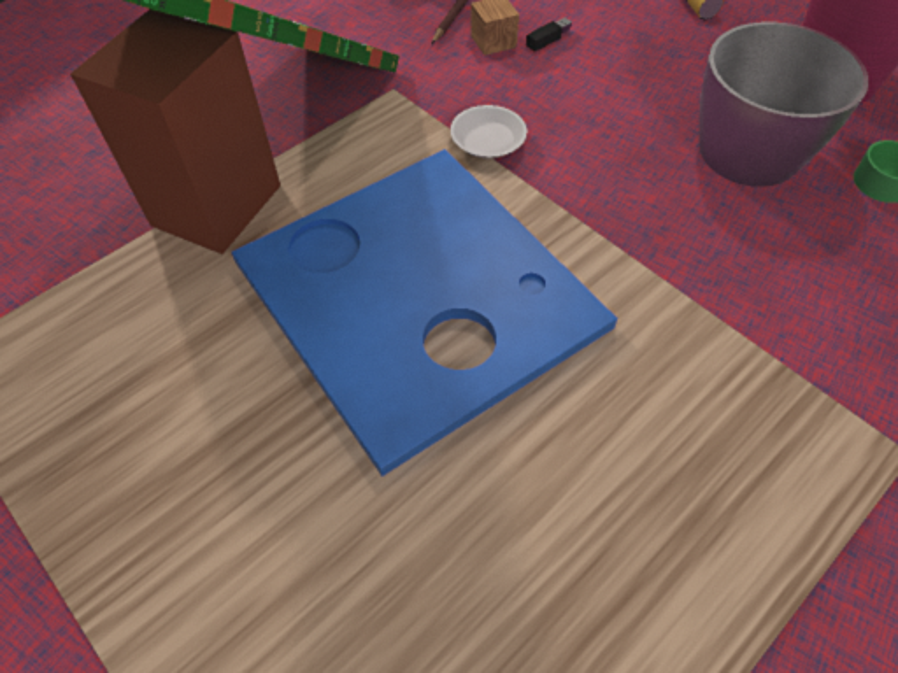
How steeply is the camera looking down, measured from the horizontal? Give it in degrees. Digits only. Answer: 56
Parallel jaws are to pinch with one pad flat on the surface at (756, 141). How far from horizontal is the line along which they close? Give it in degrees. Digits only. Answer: 9
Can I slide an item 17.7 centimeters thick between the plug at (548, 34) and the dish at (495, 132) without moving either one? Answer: No.
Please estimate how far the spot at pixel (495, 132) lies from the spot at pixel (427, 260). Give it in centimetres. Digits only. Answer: 12.9
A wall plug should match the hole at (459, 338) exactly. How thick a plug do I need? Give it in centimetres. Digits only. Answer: 4.0
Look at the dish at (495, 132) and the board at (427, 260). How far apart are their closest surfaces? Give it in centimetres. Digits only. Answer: 0.9
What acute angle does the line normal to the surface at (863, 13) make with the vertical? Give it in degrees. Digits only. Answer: 83
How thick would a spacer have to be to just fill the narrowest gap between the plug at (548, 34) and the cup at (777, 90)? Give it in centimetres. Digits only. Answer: 13.4
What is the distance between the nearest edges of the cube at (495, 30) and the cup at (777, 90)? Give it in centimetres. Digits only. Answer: 15.0
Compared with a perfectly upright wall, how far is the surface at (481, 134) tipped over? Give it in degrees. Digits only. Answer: 90
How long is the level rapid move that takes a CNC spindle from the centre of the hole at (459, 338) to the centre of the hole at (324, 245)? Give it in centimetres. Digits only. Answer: 10.4
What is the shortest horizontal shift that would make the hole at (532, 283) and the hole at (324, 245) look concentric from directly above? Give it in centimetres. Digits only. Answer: 12.6
